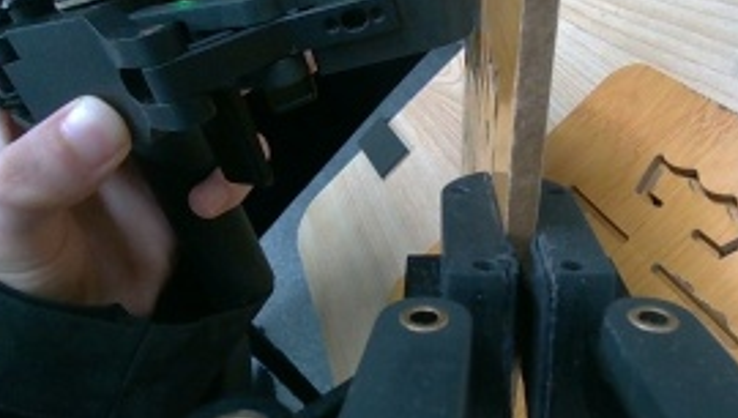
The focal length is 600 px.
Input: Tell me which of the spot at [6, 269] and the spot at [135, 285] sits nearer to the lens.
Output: The spot at [6, 269]
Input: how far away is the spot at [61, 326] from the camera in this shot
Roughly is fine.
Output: Roughly 19 cm
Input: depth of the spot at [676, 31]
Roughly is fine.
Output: Roughly 22 cm
